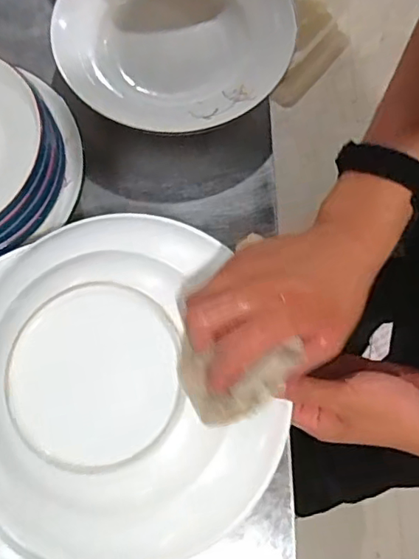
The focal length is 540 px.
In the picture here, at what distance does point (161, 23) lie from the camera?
2.330ft

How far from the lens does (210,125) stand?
639 millimetres

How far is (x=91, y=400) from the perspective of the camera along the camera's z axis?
41.8cm

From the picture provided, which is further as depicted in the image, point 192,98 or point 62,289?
point 192,98

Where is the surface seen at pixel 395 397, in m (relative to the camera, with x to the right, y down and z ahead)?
(0.135, 0.086, 0.410)

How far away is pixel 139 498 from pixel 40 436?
89 mm

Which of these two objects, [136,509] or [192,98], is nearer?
[136,509]

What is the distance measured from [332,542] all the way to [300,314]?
1.102 meters

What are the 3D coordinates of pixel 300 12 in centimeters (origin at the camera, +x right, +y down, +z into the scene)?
(28.1, -84.1, 169.7)

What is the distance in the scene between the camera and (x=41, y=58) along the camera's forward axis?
0.728 m

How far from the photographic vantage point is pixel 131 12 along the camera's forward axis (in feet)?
2.288

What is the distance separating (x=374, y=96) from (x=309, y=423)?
1.509 m

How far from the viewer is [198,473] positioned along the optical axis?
421mm

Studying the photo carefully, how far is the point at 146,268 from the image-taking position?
0.455 meters

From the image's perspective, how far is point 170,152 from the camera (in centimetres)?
68.0

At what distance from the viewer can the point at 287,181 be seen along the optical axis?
1564mm

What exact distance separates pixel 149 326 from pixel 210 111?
34.3cm

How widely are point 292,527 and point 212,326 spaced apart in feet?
1.037

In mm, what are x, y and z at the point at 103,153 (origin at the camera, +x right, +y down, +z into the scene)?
(-137, -161, 680)

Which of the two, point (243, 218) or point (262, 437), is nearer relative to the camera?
point (262, 437)

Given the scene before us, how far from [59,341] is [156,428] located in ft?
0.342
